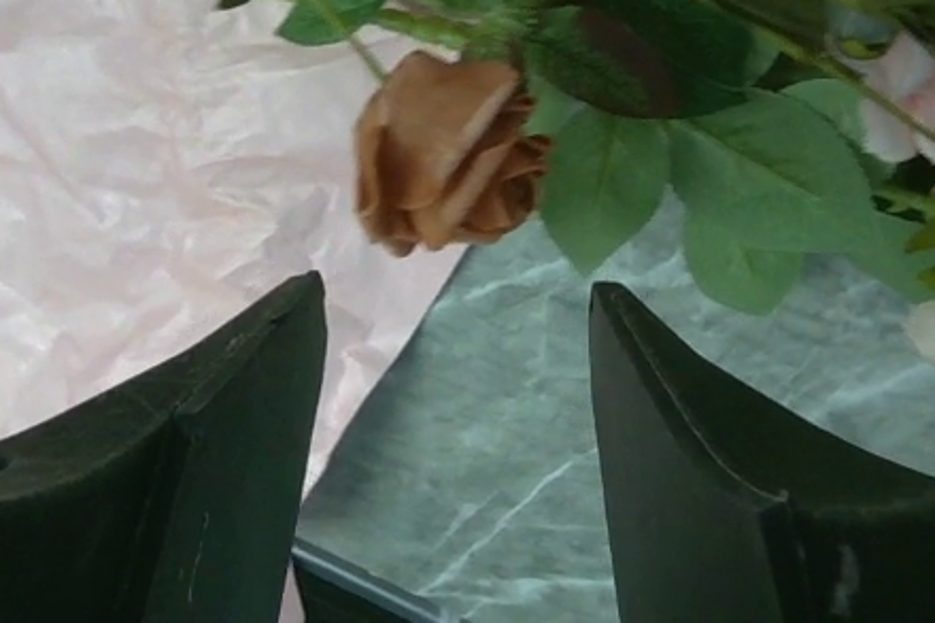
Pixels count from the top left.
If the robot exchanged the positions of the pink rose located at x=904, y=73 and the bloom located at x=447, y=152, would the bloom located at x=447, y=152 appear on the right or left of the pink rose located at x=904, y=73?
Right
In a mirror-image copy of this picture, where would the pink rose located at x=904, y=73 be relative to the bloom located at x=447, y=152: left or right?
Left
